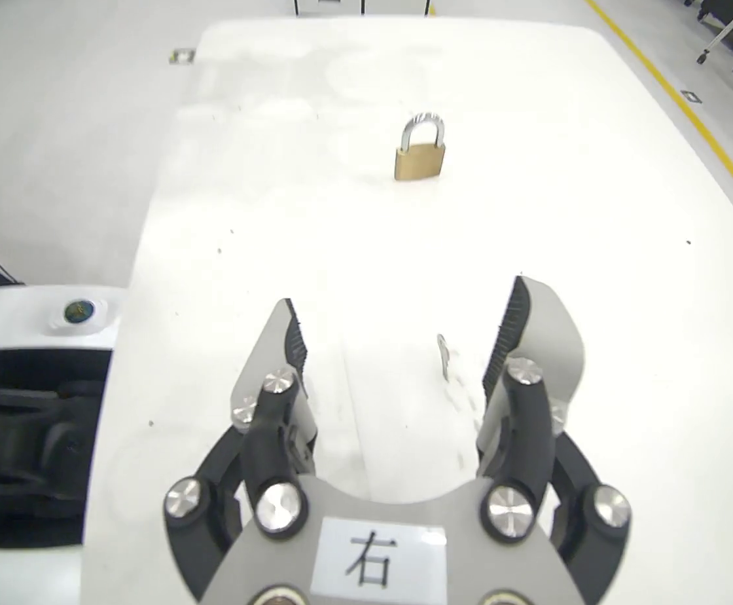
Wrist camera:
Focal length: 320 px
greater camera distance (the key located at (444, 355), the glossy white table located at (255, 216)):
The glossy white table
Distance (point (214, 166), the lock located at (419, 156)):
21 cm
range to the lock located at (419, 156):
28 cm
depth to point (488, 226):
27 cm
